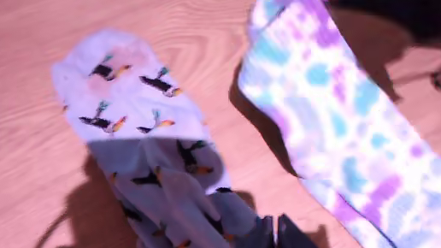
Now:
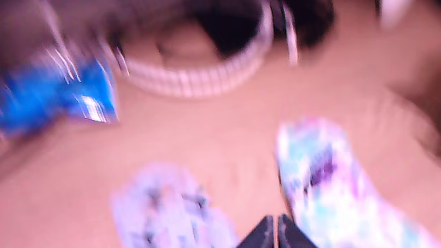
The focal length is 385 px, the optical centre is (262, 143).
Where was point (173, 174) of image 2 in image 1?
[130, 49]
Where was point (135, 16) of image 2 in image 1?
out of view
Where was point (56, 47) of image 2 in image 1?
out of view
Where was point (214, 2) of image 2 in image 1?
out of view
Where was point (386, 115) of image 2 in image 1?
out of view
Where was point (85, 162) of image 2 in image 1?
[17, 16]
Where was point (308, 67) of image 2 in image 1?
out of view
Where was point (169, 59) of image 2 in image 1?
out of view
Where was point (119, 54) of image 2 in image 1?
out of view
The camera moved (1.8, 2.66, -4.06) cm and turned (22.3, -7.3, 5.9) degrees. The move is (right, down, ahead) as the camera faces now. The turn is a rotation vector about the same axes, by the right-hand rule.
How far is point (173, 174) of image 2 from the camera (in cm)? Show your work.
In image 1: (130, 49)
Lens distortion: small
Without the rotation = (130, 49) rotated by (-22.3, 7.3, -5.9) degrees = (184, 213)
Parallax in y = 213 - 174 = 39 px
Pixels from centre = 213 - 143 = 70 px
Depth = (focal length * move down - pixels from centre * move ahead) / parallax = (385 * 2.66 - 70 * (-4.06)) / 39 = (1024.1 - (-284.2)) / 39 = 1308.3 / 39 = 33.5 cm
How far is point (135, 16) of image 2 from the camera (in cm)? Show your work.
In image 1: out of view, so can't triangulate
Depth by eye ~ 54.6 cm
